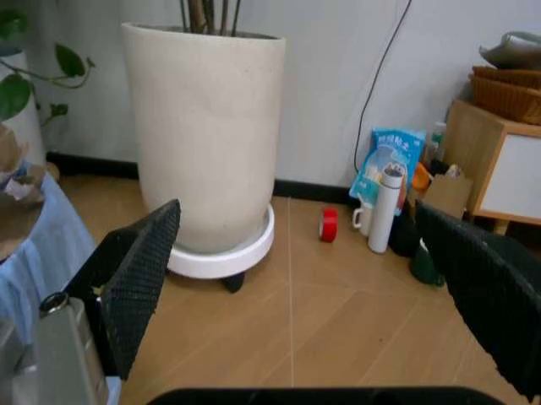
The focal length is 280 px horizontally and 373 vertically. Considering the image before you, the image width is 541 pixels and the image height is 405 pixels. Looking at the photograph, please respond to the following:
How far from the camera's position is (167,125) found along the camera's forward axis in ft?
1.92

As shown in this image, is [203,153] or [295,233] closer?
[203,153]

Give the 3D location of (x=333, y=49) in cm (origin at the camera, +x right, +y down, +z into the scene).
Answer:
(24.2, -43.8, 102.5)

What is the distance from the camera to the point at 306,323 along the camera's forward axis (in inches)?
28.70

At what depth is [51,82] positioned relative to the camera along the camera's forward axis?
3.624 ft

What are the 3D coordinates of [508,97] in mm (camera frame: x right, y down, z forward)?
(732, -245, 826)

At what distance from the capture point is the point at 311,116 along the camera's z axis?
3.647 ft

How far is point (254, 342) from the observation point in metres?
0.68

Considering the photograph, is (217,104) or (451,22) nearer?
(217,104)

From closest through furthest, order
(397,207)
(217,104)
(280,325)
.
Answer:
(217,104)
(280,325)
(397,207)

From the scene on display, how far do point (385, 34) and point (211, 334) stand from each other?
3.190ft

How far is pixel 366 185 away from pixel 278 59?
562mm

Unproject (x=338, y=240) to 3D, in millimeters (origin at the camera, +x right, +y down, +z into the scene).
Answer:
(256, 103, 1009)

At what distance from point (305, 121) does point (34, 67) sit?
1.12 metres

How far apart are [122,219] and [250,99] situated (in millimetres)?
675

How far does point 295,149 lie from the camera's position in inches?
45.61

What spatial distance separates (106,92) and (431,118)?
4.353 ft

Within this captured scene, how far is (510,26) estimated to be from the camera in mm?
971

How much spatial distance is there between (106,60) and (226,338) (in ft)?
3.13

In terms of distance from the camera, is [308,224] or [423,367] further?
[308,224]

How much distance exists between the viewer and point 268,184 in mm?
751

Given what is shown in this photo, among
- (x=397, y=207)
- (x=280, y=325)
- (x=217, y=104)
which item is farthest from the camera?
(x=397, y=207)

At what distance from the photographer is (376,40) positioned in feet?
3.31
